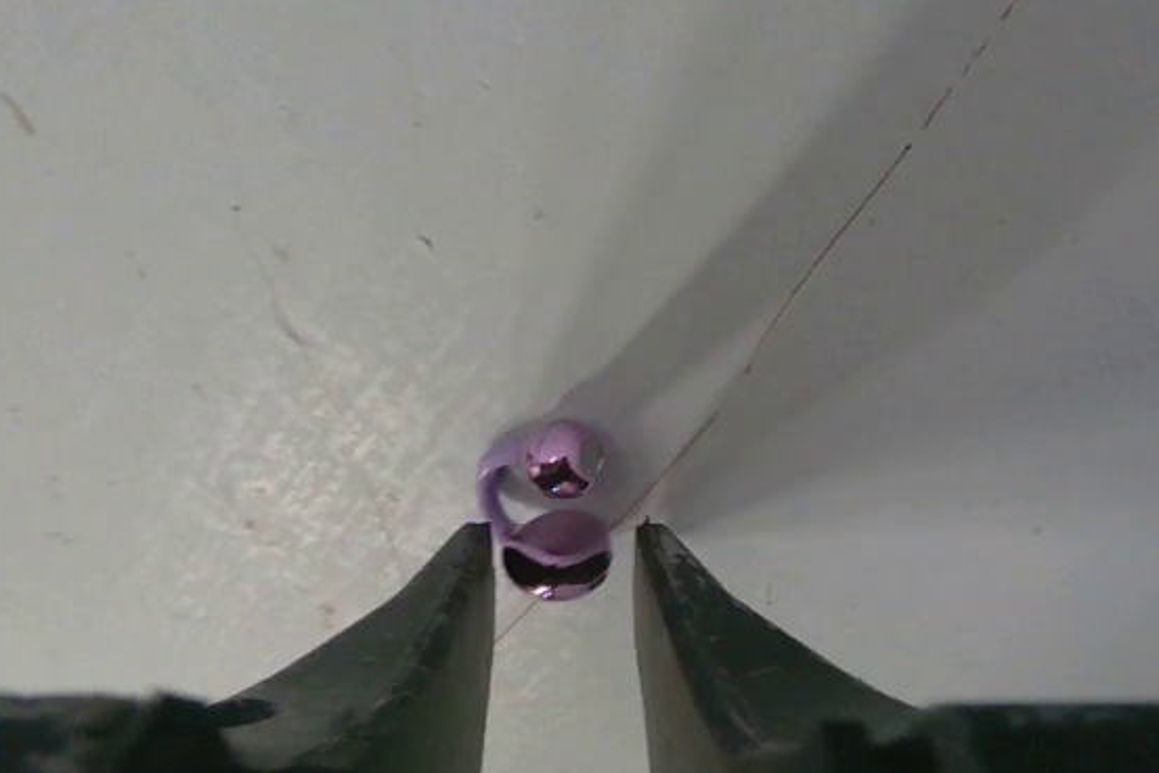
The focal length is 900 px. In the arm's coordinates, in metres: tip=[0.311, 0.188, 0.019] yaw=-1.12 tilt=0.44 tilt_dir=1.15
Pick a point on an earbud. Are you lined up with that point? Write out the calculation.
Earbud: at (556, 545)
Spot straight below the gripper: (566, 533)
Offset right in the image ≈ -0.002 m
Offset up in the image ≈ -0.001 m
Image right, in the arm's axes = (cos(yaw), sin(yaw)) = (cos(-1.12), sin(-1.12)) = (0.436, -0.900)
Image up, in the arm's axes = (-sin(yaw), cos(yaw)) = (0.900, 0.436)
Move = offset right × image right + offset up × image up = -0.002 × (0.436, -0.900) + (-0.001) × (0.900, 0.436) = (-0.002, 0.001) m
New position = tip + move = (0.311, 0.188) + (-0.002, 0.001) = (0.309, 0.189) m
Distance to move = √((-0.002)² + 0.001²) = 0.002 m
Lined up (within 0.02 m)? 0.002 < 0.02, so yes
